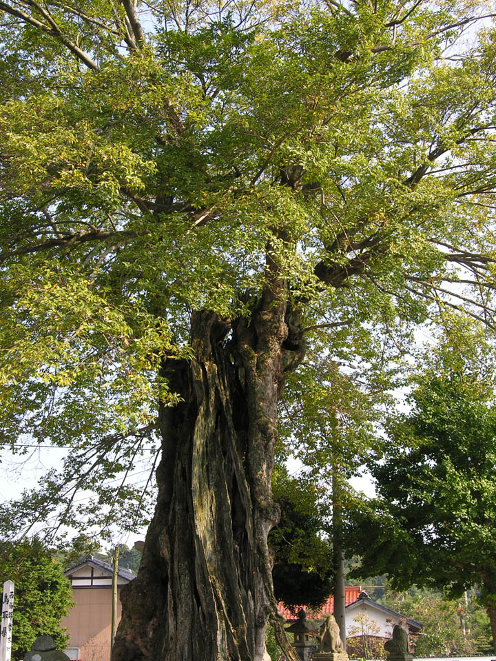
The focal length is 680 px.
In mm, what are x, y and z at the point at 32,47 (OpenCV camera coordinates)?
(-3625, -4758, 11451)

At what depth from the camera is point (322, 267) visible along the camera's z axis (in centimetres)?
1248

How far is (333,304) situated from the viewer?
14159 millimetres

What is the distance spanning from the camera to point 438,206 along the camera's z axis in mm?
10497

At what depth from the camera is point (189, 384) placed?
1174 centimetres

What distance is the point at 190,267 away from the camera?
9.00m

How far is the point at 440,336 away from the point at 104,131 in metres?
7.84

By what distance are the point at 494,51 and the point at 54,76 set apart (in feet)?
24.5

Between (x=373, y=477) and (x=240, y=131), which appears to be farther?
(x=373, y=477)

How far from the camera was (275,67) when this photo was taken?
31.3 feet

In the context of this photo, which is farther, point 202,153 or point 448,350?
point 448,350

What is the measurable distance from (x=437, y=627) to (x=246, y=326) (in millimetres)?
28845

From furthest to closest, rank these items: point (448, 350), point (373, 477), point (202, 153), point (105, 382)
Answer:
point (373, 477) > point (448, 350) > point (202, 153) > point (105, 382)

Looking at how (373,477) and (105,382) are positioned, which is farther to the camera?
(373,477)

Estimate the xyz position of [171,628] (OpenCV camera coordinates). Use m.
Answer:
(-1.08, 4.20, 9.63)

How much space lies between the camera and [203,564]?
9.43 metres

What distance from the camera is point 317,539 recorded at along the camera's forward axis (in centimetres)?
1685

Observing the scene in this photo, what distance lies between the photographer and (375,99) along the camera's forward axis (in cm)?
997

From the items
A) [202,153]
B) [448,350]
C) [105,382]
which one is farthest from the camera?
[448,350]

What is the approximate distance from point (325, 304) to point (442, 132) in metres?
4.55

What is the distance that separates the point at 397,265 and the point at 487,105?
331cm

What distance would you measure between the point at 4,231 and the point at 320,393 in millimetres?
6703

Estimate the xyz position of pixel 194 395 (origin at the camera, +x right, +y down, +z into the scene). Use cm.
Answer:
(-89, 110, 1142)
